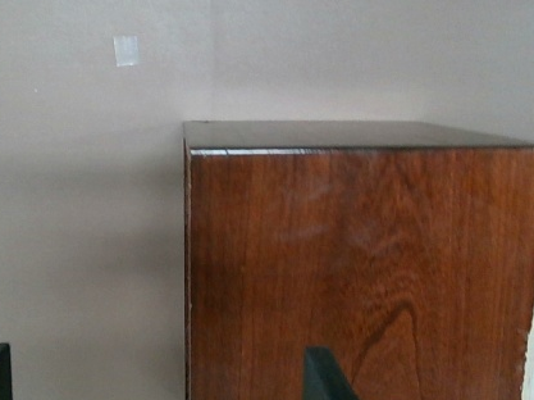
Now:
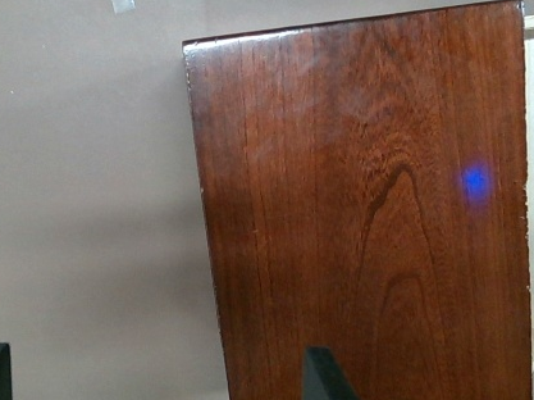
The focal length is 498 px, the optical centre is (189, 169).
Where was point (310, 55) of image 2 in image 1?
[325, 180]
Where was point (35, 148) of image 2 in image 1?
[14, 195]
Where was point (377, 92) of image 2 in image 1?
[389, 227]
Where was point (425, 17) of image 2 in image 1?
[452, 154]
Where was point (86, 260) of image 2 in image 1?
[55, 317]
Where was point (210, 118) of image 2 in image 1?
[209, 233]
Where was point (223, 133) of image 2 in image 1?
[221, 251]
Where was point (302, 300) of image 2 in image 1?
out of view
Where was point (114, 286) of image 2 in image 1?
[81, 346]
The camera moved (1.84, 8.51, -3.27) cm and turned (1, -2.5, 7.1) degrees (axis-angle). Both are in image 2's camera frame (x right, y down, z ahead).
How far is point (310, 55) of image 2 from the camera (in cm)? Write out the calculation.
Match in image 1: (325, 180)
Lens distortion: small
Corrected for the turn = (325, 180) rotated by (-1, 2.5, -7.1) degrees = (349, 170)
Disparity in y = 170 - 55 = 115 px
Pixels from centre = 170 - 169 = 1 px
Depth = (focal length × move down - pixels from centre × move ahead) / disparity = (498 × 8.51 - 1 × (-3.27)) / 115 = (4237.98 - (-3.27)) / 115 = 4241.25 / 115 = 36.9 cm
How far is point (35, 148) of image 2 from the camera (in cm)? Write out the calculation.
Match in image 1: (14, 195)
Lens distortion: small
Corrected for the turn = (14, 195) rotated by (-1, 2.5, -7.1) degrees = (43, 223)
Disparity in y = 223 - 148 = 75 px
Pixels from centre = 223 - 169 = 54 px
Depth = (focal length × move down - pixels from centre × move ahead) / disparity = (498 × 8.51 - 54 × (-3.27)) / 75 = (4237.98 - (-176.58)) / 75 = 4414.56 / 75 = 58.9 cm
